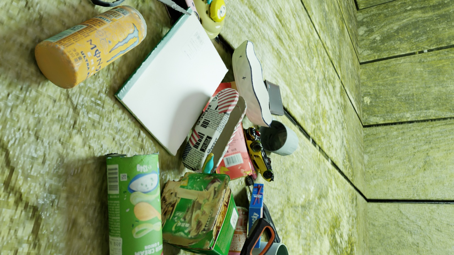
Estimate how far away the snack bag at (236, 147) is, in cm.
66.3
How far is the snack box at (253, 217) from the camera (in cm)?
70.5
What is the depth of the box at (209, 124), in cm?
57.3
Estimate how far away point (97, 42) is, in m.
0.383
